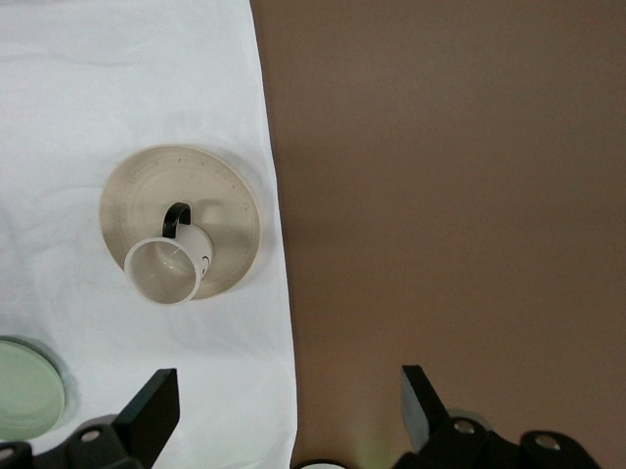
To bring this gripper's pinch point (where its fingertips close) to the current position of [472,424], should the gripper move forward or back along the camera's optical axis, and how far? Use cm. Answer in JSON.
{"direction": "back", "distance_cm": 6.0}

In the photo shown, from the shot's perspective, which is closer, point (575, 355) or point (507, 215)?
point (507, 215)

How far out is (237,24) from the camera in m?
0.47

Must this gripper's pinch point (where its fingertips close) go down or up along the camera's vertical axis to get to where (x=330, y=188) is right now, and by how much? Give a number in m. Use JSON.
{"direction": "up", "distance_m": 0.127}

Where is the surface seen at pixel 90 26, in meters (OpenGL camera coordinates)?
(-0.283, 0.264, -0.472)

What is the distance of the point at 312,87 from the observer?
489mm

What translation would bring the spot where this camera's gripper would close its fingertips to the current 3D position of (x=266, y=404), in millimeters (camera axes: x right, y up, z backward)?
(-72, -227, -479)

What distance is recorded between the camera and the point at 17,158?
52.6 centimetres

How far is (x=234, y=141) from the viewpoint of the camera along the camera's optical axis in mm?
511

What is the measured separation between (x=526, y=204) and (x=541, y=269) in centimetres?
10.5

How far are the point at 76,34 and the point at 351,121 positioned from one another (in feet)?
1.20

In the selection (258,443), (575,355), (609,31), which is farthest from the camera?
(258,443)

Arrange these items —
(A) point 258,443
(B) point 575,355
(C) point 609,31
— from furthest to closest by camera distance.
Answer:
(A) point 258,443 > (B) point 575,355 > (C) point 609,31

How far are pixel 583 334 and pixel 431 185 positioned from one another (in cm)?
35.0

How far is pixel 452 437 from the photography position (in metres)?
0.10

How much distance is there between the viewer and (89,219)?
0.55 m

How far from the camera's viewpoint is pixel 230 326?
59.8 centimetres

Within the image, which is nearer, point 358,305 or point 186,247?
point 186,247

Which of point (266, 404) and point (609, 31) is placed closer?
point (609, 31)

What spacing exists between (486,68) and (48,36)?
0.56 metres

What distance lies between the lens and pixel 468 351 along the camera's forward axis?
604 millimetres

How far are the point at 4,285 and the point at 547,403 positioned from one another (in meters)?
0.90

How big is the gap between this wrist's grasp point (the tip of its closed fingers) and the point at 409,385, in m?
0.05

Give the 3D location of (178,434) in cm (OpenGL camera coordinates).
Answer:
(-24.4, -35.3, -66.8)

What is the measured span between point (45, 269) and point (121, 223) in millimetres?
157

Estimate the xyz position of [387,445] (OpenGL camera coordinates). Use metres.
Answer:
(0.129, -0.372, -0.668)

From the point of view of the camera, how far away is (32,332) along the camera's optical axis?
2.008 feet
